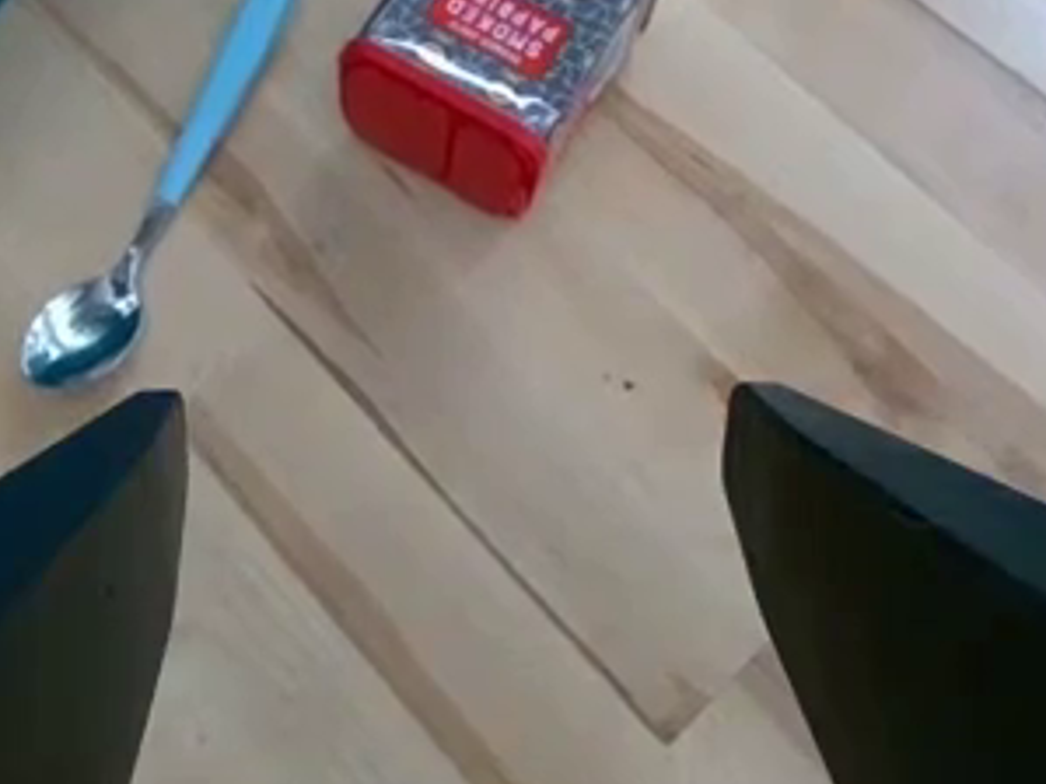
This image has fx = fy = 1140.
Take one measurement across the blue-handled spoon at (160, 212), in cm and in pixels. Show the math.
Actual span ≈ 14.1 cm
Endpoints: (50, 386), (289, 11)
Span in the image = √((289 − 50)² + (386 − 11)²) = 445 px
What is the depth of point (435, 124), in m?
0.324
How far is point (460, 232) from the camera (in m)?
0.348
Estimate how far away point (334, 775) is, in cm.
29.0
